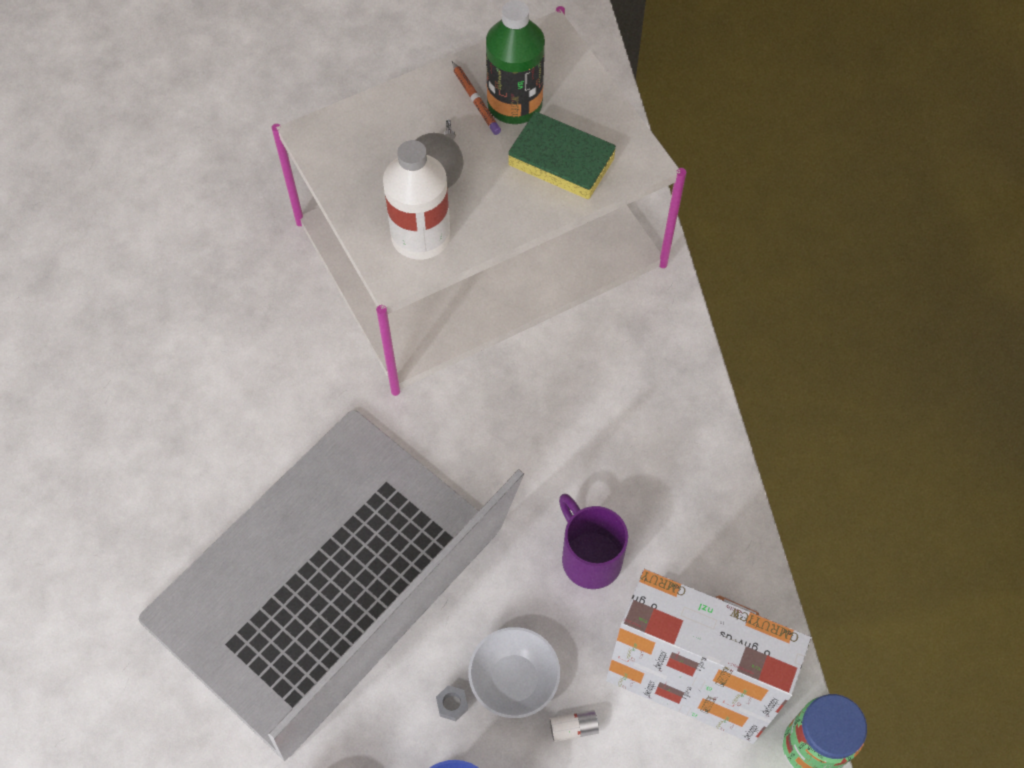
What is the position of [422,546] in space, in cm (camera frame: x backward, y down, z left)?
(-150.4, 18.9, 10.4)

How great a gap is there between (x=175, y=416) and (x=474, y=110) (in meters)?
0.525

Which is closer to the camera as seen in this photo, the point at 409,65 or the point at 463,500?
the point at 463,500

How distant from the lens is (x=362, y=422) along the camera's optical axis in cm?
157.8

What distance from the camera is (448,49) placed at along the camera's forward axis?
6.117 ft

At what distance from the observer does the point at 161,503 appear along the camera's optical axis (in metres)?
1.541

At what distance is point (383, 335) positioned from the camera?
147.2 centimetres

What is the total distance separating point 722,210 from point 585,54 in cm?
117.4

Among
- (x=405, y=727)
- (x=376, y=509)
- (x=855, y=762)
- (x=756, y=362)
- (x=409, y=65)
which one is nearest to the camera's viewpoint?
(x=405, y=727)

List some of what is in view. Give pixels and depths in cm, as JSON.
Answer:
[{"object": "nut", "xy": [447, 694], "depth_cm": 142.5}, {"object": "box", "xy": [706, 657], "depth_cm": 123.4}]

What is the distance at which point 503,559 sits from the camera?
1510 mm

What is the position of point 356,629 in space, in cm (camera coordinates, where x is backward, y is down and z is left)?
(-145.8, 27.7, 17.6)

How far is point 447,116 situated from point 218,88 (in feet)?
1.468

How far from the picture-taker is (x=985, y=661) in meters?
2.279

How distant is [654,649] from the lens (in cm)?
127.4

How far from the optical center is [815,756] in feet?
4.323

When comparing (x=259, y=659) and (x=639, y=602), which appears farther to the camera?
(x=259, y=659)

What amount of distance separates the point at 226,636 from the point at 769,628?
0.609 m
